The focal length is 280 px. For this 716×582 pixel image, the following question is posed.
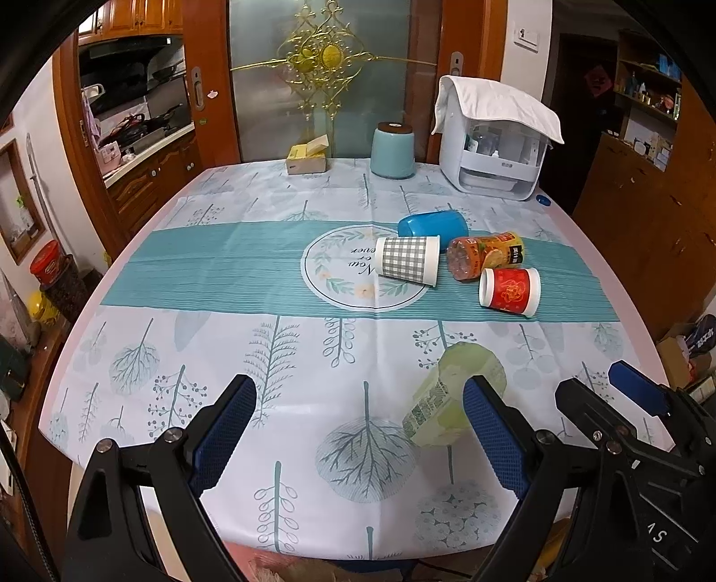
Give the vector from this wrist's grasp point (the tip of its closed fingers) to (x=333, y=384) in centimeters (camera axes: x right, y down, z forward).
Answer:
(-2.4, 5.2, 15.6)

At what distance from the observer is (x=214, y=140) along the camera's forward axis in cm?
69.0

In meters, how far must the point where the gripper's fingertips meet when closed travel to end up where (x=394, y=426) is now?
0.158

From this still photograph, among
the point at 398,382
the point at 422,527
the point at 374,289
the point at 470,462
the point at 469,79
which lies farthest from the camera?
the point at 469,79

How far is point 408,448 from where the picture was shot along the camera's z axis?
0.241m

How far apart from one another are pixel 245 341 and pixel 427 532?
29.3 centimetres

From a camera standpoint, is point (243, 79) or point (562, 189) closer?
point (243, 79)

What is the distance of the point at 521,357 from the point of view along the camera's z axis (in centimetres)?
31.0

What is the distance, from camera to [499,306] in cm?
34.0

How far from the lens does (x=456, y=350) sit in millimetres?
192

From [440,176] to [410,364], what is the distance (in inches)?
23.32

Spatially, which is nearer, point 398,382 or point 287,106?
point 398,382

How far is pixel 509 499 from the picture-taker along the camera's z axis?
194mm

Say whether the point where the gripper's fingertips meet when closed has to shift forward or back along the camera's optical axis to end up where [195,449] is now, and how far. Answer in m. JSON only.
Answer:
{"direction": "back", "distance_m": 0.066}

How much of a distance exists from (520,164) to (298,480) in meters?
0.745

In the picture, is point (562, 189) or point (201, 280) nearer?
point (201, 280)

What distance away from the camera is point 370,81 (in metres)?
0.597

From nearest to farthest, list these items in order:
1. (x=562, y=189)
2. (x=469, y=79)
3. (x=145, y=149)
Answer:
(x=469, y=79), (x=145, y=149), (x=562, y=189)

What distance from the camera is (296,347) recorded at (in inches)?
12.48

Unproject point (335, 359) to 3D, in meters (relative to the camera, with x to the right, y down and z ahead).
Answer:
(-0.023, 0.063, 0.307)

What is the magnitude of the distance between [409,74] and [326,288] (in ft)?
2.308

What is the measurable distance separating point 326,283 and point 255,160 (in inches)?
25.50

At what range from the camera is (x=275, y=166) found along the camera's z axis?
69.9 centimetres

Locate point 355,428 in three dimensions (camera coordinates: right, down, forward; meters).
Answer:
(-0.001, 0.124, 0.254)

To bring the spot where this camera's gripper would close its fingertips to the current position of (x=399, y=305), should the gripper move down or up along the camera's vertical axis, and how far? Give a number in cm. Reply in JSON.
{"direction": "up", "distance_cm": 3.3}

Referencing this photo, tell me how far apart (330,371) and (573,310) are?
0.412 metres

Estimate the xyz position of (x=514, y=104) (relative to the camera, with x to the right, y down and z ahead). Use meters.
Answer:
(0.357, -0.448, 0.420)
